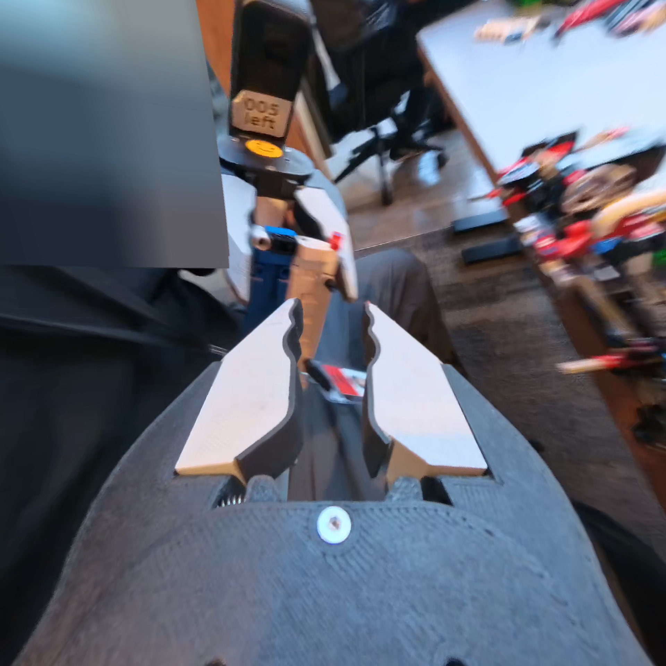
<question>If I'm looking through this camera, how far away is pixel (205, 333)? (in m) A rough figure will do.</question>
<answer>0.27 m.</answer>
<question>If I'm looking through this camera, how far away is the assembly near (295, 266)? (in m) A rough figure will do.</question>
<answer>0.16 m.</answer>
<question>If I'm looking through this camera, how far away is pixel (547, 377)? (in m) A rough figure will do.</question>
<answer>0.77 m.</answer>
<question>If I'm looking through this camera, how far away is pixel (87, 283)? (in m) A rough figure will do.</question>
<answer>0.20 m.</answer>
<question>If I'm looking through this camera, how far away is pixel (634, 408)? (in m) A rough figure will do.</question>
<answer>0.14 m.</answer>
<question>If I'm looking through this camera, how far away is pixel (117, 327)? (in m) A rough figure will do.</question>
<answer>0.20 m.</answer>
